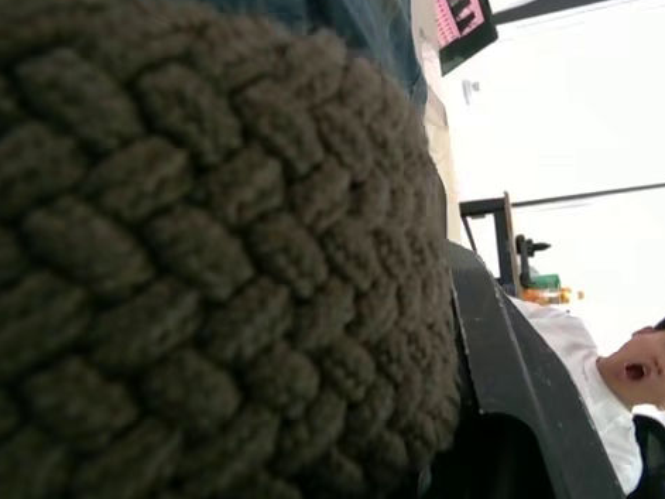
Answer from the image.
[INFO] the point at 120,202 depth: 4.8cm.
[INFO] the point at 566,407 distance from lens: 6.3cm.
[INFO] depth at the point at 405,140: 6.2cm.
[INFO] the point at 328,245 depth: 5.4cm.
